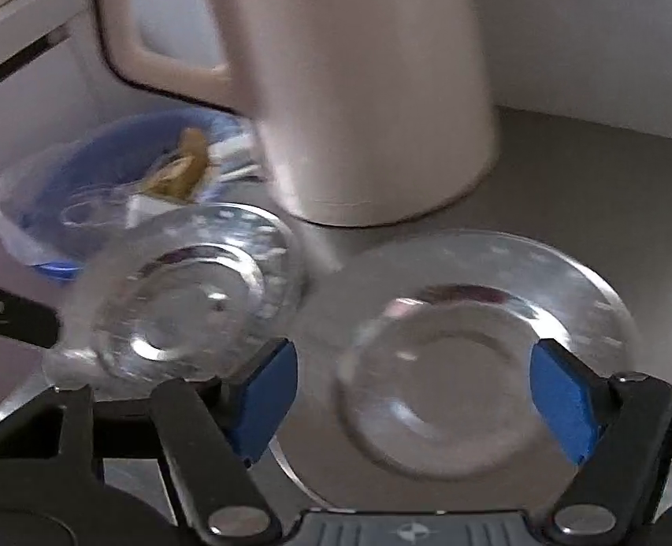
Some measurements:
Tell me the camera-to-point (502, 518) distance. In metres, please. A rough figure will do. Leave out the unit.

0.06

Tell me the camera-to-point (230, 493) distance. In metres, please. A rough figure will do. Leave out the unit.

0.07

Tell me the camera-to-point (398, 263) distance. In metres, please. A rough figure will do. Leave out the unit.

0.28

